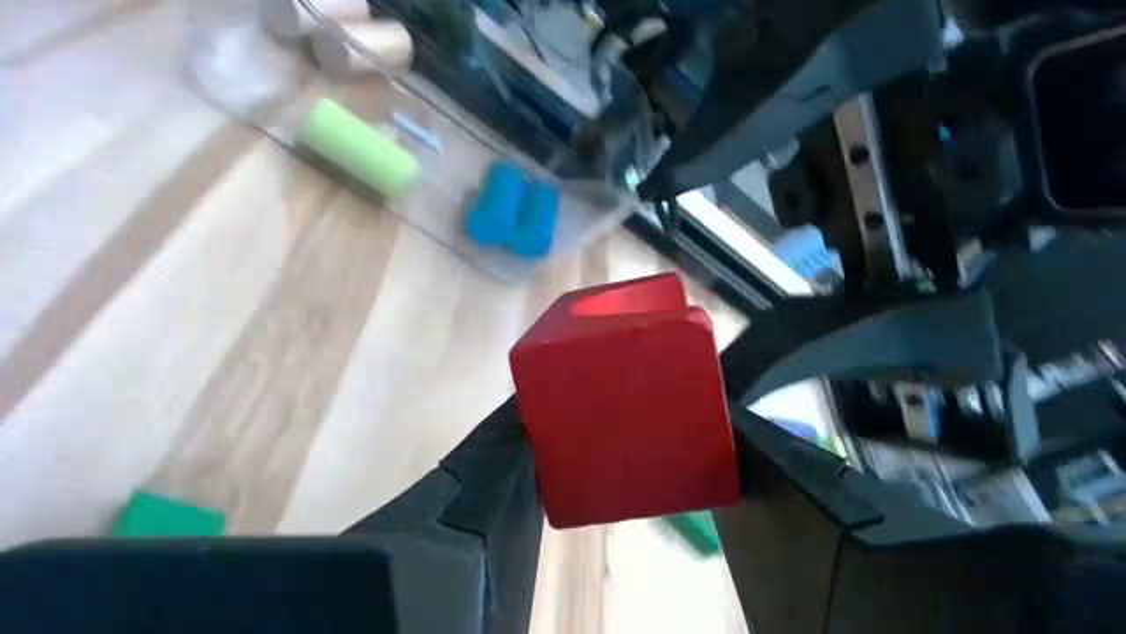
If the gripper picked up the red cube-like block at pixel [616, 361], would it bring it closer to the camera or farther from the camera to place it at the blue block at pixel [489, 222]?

farther

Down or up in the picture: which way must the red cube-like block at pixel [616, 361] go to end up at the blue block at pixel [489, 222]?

up

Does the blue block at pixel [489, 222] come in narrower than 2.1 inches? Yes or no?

Yes

